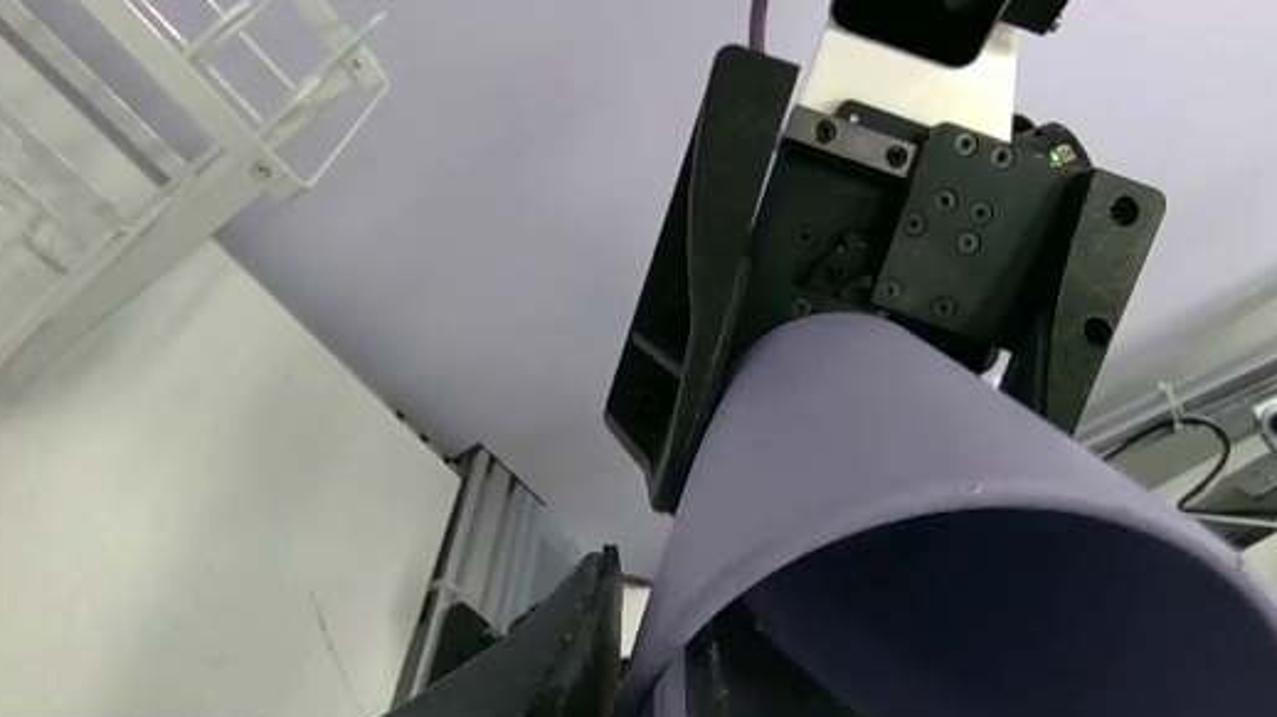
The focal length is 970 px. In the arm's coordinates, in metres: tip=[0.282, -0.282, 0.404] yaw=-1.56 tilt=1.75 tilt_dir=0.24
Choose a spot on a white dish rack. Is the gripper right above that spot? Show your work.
White dish rack: at (208, 107)
Going straight down, the gripper lands at: (650, 574)
Error right in the picture ≈ -0.115 m
Error up in the picture ≈ 0.270 m
Picture right, in the arm's axes = (cos(yaw), sin(yaw)) = (cos(-1.56), sin(-1.56)) = (0.011, -1.000)
Picture up, in the arm's axes = (-sin(yaw), cos(yaw)) = (1.000, 0.011)
Move = error right · picture right + error up · picture up = -0.115 · (0.011, -1.000) + 0.270 · (1.000, 0.011) = (0.269, 0.118) m
New position = tip + move = (0.282, -0.282) + (0.269, 0.118) = (0.551, -0.164) m
Length of the move = √(0.269² + 0.118²) = 0.294 m
Lined up (within 0.02 m)? 0.294 ≥ 0.02, so no
